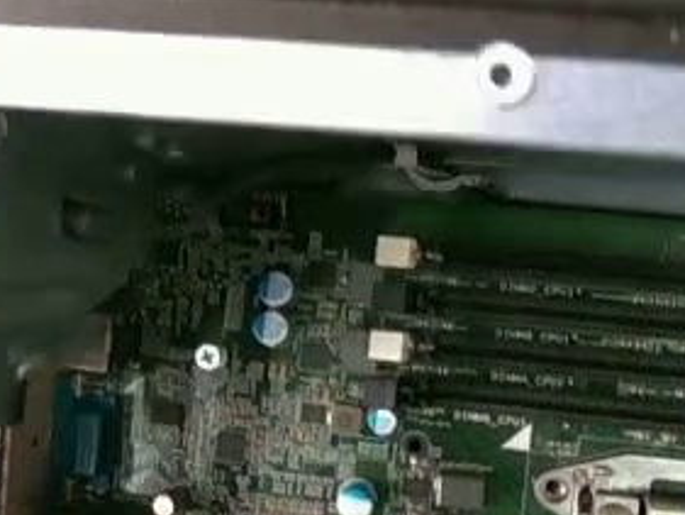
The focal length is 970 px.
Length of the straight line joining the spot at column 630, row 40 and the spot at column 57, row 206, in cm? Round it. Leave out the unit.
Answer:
9
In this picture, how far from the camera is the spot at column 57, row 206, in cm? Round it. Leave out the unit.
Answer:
14
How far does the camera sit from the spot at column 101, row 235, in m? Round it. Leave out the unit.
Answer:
0.16
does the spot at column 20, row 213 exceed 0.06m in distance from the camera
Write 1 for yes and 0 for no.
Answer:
1
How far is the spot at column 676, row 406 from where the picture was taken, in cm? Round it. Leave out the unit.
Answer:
22
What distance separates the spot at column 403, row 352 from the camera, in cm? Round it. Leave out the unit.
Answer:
21
